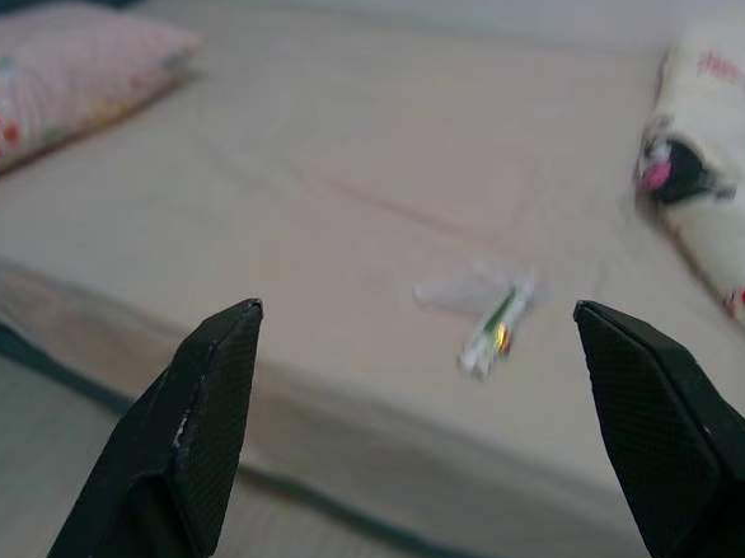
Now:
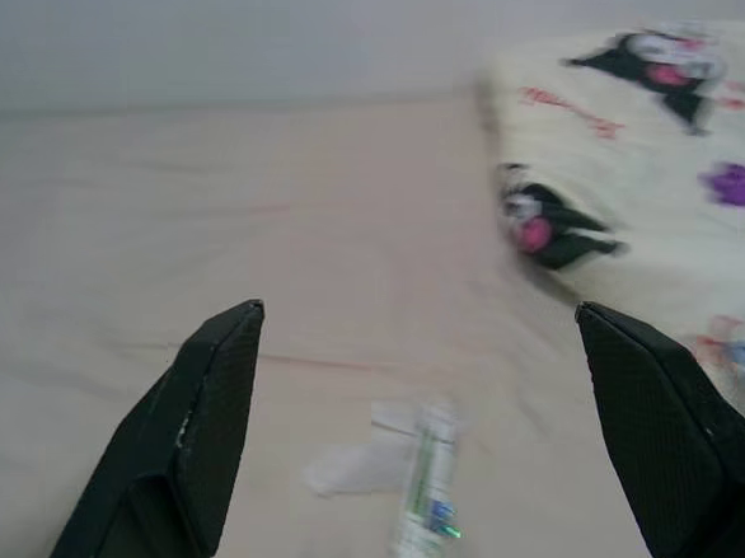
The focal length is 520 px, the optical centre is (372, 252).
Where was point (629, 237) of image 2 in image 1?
[740, 188]
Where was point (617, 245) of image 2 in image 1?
[726, 193]
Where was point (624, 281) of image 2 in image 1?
[722, 223]
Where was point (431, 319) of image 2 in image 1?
[543, 220]
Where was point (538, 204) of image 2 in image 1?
[669, 152]
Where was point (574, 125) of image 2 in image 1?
[739, 97]
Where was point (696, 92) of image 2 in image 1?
out of view
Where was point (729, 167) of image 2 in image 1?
out of view
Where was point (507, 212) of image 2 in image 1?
[641, 156]
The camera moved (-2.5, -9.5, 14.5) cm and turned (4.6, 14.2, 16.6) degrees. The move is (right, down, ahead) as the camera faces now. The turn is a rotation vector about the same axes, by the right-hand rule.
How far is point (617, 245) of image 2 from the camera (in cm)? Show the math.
In image 1: (726, 193)
Lens distortion: small
With the camera's turn undone = (726, 193) rotated by (-4.6, -14.2, -16.6) degrees = (540, 170)
Parallax in x = 540 - 617 = -77 px
Pixels from centre = 540 - 372 = 168 px
Depth = (focal length * move right - pixels from centre * move ahead) / parallax = (520 * (-2.5) - 168 * 14.5) / (-77) = (-1300 - 2436) / (-77) = -3736 / (-77) = 48.5 cm
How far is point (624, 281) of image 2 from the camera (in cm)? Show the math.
In image 1: (722, 223)
Lens distortion: small
With the camera's turn undone = (722, 223) rotated by (-4.6, -14.2, -16.6) degrees = (545, 196)
Parallax in y = 196 - 281 = -85 px
Pixels from centre = 196 - 252 = -56 px
Depth = (focal length * move down - pixels from centre * move ahead) / parallax = (520 * (-9.5) - (-56) * 14.5) / (-85) = (-4940 - (-812)) / (-85) = -4128 / (-85) = 48.6 cm
